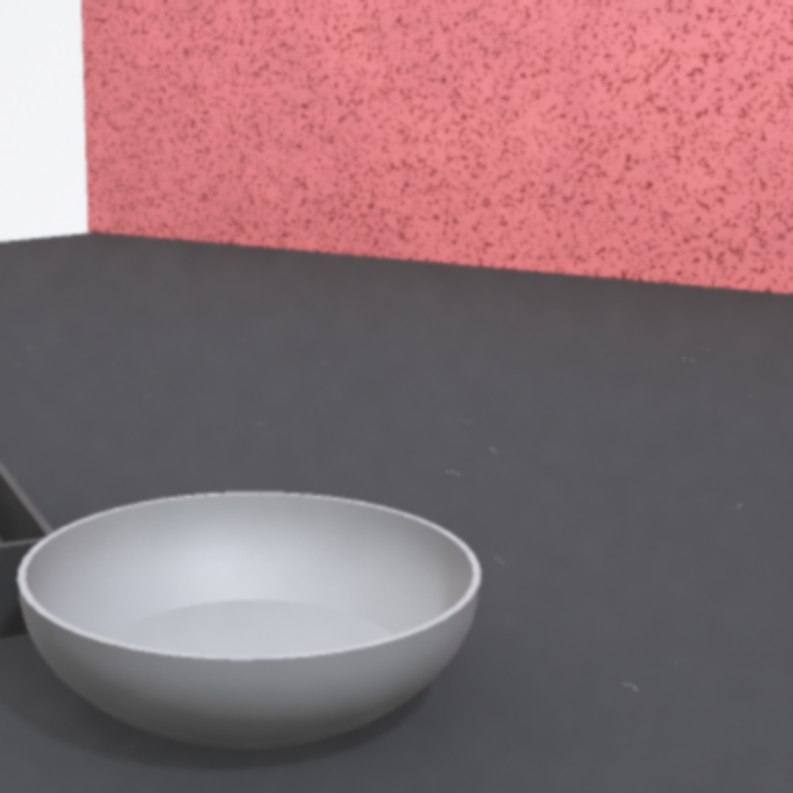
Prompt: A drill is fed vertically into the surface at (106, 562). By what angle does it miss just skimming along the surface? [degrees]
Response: Approx. 23°.

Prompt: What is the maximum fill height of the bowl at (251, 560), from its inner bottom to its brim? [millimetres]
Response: Approx. 23 mm.

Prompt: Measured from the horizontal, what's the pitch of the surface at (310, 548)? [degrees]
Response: Approx. 62°.

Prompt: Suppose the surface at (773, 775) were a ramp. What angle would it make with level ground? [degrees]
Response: Approx. 0°.

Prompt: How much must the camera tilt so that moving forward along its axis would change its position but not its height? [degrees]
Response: Approx. 13°.

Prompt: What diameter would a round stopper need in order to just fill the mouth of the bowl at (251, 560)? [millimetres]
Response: Approx. 93 mm.

